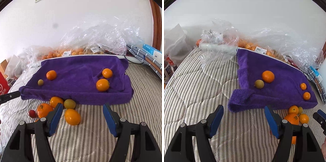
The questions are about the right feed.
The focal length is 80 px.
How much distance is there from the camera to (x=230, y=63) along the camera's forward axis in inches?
10.25

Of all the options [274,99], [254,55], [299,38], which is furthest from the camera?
[299,38]

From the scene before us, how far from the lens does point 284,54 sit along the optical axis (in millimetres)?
372

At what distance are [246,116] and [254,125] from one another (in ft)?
0.09

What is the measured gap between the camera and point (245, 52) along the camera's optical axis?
10.52 inches

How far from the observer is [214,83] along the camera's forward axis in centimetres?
18.7

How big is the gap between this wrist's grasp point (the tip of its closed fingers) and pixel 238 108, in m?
0.03

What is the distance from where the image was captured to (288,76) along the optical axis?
1.003 feet

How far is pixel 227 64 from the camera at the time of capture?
252 millimetres

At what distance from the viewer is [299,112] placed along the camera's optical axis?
0.17m

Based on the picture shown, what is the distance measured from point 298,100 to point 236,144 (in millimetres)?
248

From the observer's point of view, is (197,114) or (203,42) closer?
(197,114)

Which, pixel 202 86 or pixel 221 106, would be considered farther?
pixel 202 86

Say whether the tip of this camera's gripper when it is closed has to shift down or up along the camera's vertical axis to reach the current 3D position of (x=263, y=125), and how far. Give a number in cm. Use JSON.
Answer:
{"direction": "down", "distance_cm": 5.3}

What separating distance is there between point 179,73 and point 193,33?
0.34 meters

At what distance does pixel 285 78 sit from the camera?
28.4 cm

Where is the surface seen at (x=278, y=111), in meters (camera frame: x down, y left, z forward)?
(0.080, -0.090, 0.179)

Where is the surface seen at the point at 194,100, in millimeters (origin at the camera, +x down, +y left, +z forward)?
(42, 113, 139)

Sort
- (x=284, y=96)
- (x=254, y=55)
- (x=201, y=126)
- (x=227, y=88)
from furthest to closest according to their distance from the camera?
(x=254, y=55)
(x=284, y=96)
(x=227, y=88)
(x=201, y=126)

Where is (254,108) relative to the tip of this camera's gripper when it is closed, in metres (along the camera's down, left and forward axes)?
(0.019, -0.023, 0.040)

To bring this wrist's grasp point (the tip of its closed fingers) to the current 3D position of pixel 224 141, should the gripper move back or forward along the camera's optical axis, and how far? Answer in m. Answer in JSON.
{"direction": "back", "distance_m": 0.025}

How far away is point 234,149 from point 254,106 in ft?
0.33

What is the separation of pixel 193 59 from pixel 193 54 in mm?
41

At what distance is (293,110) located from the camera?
0.532 feet

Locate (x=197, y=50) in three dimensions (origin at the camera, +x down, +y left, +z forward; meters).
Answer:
(-0.140, 0.211, 0.272)

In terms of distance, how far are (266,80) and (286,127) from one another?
0.17m
